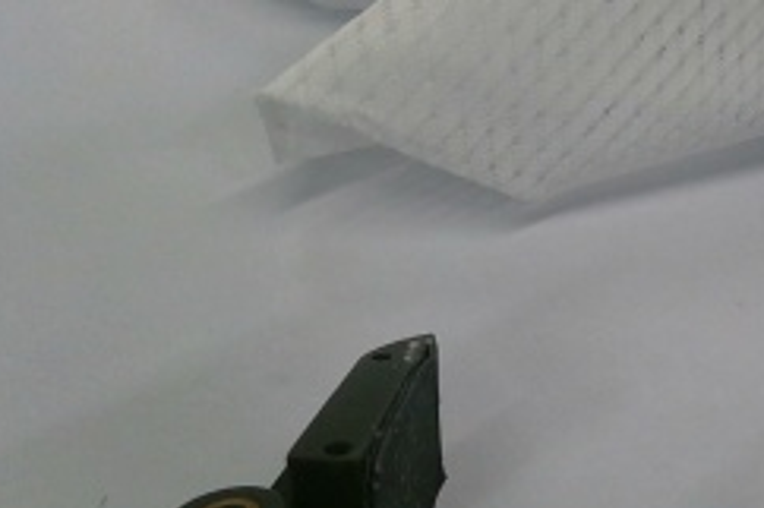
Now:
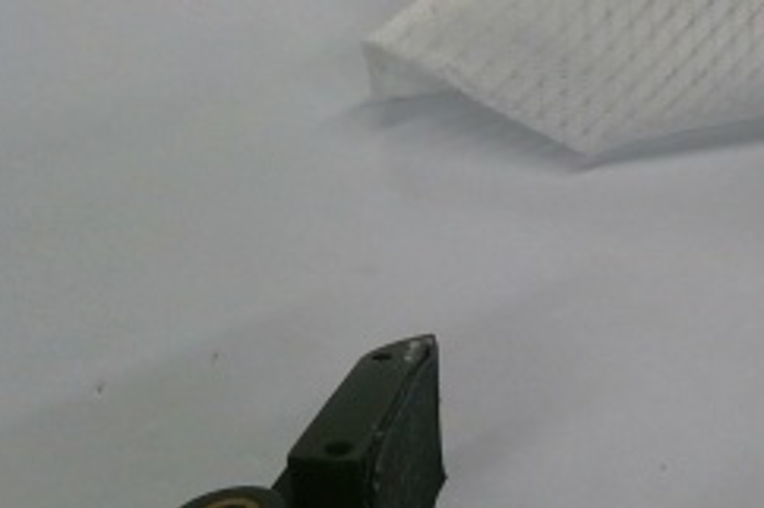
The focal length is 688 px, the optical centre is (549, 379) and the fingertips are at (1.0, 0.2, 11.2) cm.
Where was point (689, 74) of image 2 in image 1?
[633, 103]
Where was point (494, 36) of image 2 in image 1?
[404, 74]
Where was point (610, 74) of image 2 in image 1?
[542, 108]
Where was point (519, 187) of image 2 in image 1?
[452, 250]
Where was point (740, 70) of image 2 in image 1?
[690, 96]
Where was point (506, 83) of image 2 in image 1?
[423, 126]
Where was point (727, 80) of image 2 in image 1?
[676, 107]
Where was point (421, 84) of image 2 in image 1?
[328, 140]
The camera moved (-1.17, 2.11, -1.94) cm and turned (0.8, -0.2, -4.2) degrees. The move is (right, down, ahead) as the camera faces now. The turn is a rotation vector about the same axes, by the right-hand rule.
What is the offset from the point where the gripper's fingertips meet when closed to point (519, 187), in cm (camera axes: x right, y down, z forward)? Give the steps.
In image 1: (452, 250)
Lens distortion: small
With the camera's turn undone = (452, 250) rotated by (-0.8, 0.2, 4.2) degrees = (464, 253)
Disparity in y = 253 - 187 = 66 px
Pixels from centre = 253 - 379 = -126 px
Depth = (focal length × move down - pixels from centre × move ahead) / disparity = (688 × 2.11 - (-126) × (-1.94)) / 66 = (1451.68 - 244.44) / 66 = 1207.24 / 66 = 18.3 cm
Right of the camera = (x - centre x) × depth / focal length = (519 - 549) × 18.3 / 688 = -0.8 cm
Down from the camera = (y - centre y) × depth / focal length = (187 - 379) × 18.3 / 688 = -5.1 cm
From the fingertips = (right, down, depth) - fingertips = (-0.8, -5.1, 18.3) - (1.0, 0.2, 11.2) = (-1.8, -5.3, 7.1) cm
Between the fingers? no
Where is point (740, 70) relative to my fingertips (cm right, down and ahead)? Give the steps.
In image 1: (690, 96)
Lens distortion: small
With the camera's turn undone = (690, 96) rotated by (-0.8, 0.2, 4.2) degrees = (712, 118)
Disparity in y = 118 - 70 = 48 px
Pixels from centre = 118 - 379 = -261 px
Depth = (focal length × move down - pixels from centre × move ahead) / disparity = (688 × 2.11 - (-261) × (-1.94)) / 48 = (1451.68 - 506.34) / 48 = 945.34 / 48 = 19.7 cm
Right of the camera = (x - centre x) × depth / focal length = (740 - 549) × 19.7 / 688 = 5.5 cm
Down from the camera = (y - centre y) × depth / focal length = (70 - 379) × 19.7 / 688 = -8.8 cm
From the fingertips = (right, down, depth) - fingertips = (5.5, -8.8, 19.7) - (1.0, 0.2, 11.2) = (4.5, -9.0, 8.5) cm
Between the fingers? no
